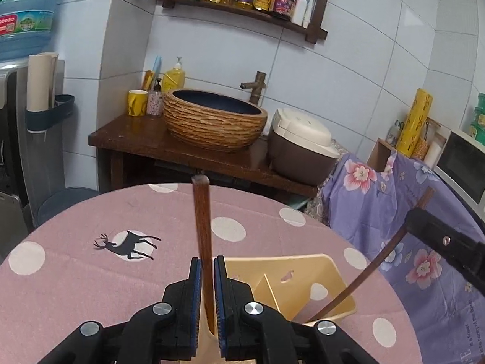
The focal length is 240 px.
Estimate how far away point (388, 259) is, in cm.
74.5
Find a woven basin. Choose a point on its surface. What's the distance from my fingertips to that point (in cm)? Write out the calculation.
Where the fingertips would meet: pixel (207, 265), depth ≈ 13.1 cm
Woven basin: pixel (210, 120), depth ≈ 67.6 cm
Forward = object depth − fingertip depth = 67.6 − 13.1 = 54.5 cm
Right of the fingertips ≈ 0.8 cm
Down from the fingertips ≈ -28.5 cm
Distance = √(forward² + right² + down²) = √(54.5² + 0.8² + (-28.5)²) = 61.5 cm
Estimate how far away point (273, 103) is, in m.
1.02
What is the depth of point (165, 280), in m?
0.34
